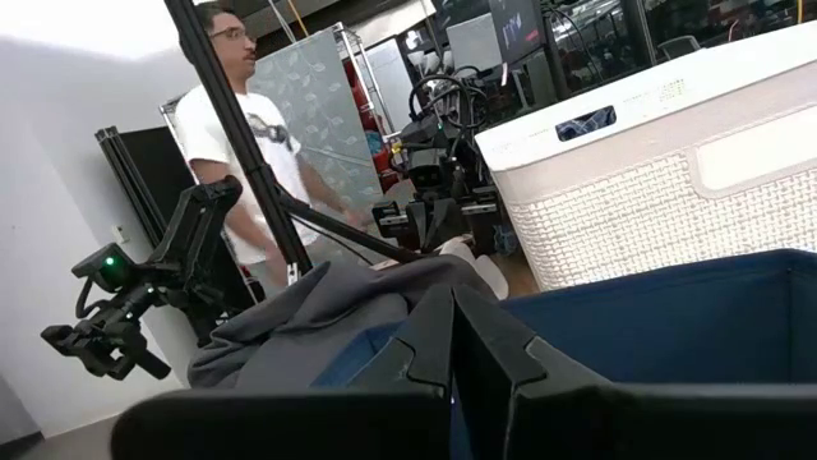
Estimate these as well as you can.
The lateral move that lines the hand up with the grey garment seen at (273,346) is 5.9 in to the left.
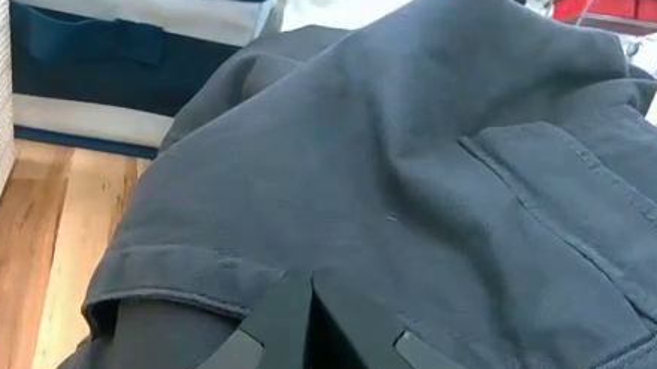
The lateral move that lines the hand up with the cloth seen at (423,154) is 1.7 in to the right.
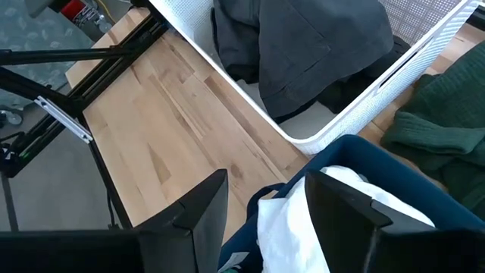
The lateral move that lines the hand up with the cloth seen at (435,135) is 9.5 in to the right.
